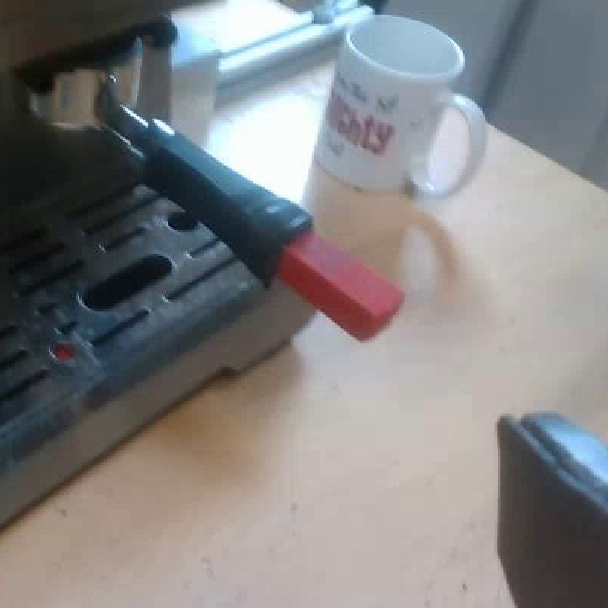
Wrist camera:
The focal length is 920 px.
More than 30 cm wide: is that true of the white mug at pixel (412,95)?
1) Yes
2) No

2

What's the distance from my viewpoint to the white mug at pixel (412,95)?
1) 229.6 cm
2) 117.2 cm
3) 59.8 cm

3

